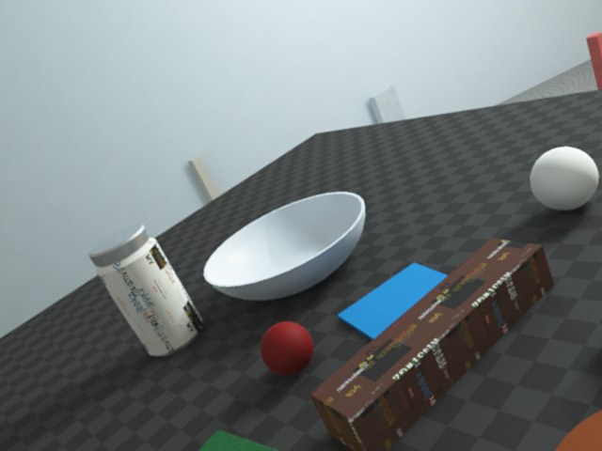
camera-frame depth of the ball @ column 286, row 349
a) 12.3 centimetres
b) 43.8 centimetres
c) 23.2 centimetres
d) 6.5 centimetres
b) 43.8 centimetres
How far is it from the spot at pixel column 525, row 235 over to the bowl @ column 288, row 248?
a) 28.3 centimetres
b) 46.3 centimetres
a) 28.3 centimetres
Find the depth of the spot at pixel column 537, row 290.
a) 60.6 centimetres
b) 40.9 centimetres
b) 40.9 centimetres
